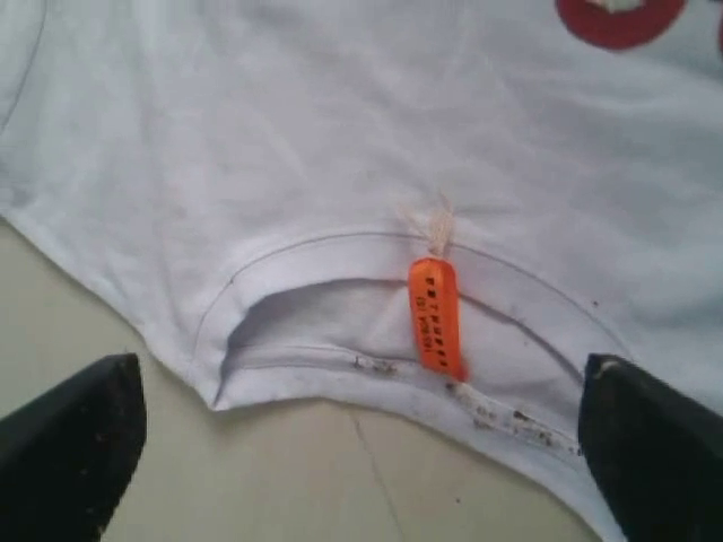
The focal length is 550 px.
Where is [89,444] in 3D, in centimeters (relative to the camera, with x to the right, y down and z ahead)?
(-4.7, 3.5, 9.8)

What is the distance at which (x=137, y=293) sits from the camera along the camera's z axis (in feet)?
0.88

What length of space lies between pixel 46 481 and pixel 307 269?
15.4 centimetres

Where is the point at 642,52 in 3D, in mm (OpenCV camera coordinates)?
(91, -62, 181)

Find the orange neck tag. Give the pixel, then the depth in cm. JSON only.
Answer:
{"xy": [437, 317], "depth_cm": 20.5}

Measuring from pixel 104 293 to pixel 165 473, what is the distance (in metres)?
0.10

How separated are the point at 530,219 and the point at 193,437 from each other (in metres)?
0.19

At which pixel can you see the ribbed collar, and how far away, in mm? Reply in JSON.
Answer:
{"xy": [340, 361], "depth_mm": 238}

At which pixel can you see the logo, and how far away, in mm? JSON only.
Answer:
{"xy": [620, 17], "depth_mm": 180}

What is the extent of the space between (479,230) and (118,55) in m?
0.17

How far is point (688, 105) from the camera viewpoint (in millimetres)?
180

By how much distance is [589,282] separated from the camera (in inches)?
7.81

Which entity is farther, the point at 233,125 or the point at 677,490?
the point at 233,125

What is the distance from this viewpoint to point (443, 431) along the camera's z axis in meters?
0.23

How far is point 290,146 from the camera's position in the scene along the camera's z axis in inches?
8.97

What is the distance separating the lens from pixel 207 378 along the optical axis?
10.34 inches

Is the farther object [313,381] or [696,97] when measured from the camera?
[313,381]

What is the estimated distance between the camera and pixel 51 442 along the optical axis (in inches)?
3.42

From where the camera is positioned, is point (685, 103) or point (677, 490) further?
point (685, 103)

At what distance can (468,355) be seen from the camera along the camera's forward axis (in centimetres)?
21.7
